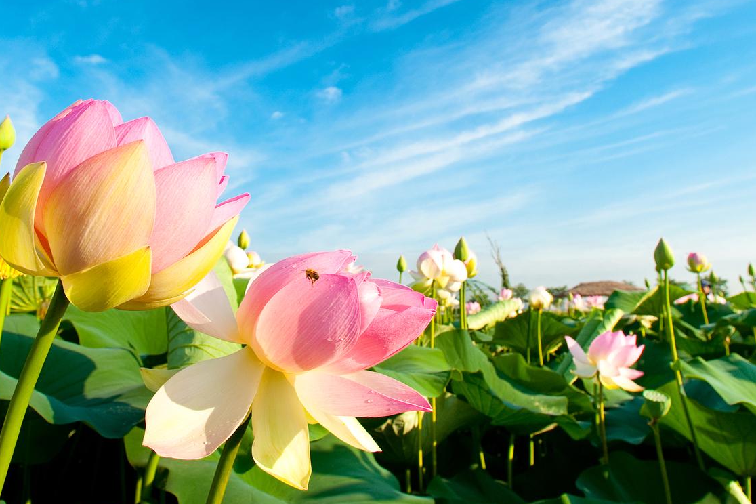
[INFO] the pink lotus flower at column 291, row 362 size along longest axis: 7.7 inches
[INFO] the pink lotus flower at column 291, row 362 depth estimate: 18.7 inches
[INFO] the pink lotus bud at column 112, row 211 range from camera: 16.2 inches
